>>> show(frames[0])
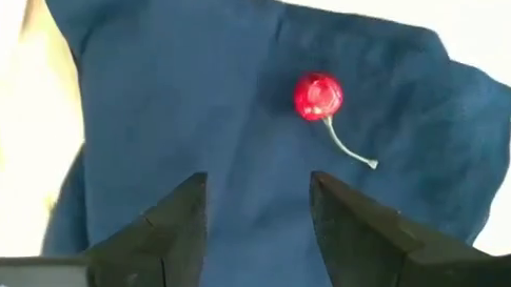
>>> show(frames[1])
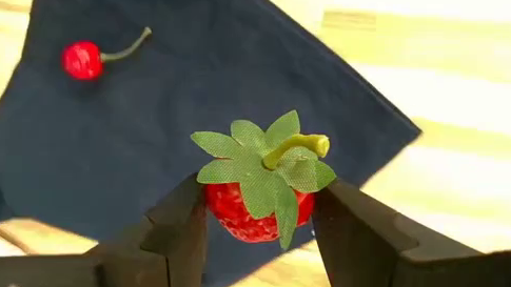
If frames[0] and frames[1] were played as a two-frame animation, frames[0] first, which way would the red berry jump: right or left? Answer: Left.
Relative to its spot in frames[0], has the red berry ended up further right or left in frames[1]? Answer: Left.
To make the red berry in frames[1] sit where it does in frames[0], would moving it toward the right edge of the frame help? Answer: Yes.
